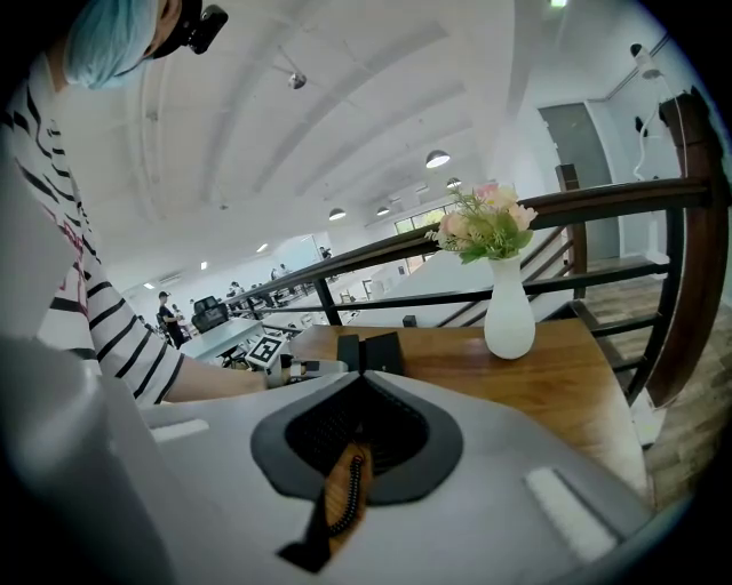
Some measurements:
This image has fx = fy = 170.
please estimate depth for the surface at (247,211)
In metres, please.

That's 4.262 m.

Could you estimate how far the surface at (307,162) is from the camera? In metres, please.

I'd say 3.831 m.

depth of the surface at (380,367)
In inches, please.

I'd estimate 12.7 in.

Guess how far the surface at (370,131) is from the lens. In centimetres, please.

It's 327.0 cm away.

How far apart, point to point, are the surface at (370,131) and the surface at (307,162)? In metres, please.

Around 1.773 m.

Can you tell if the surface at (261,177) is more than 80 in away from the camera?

Yep.

